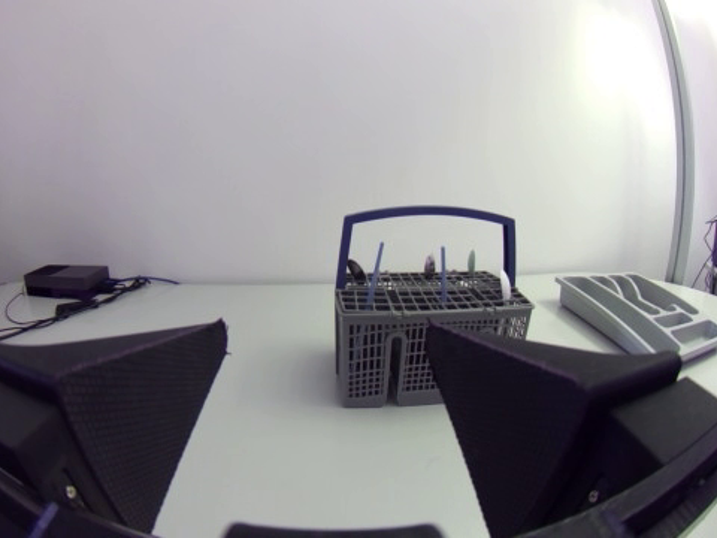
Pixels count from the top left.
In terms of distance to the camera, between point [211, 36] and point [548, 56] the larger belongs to point [548, 56].
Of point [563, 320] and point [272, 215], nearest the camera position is point [563, 320].
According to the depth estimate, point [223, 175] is 71.6 cm from the camera.
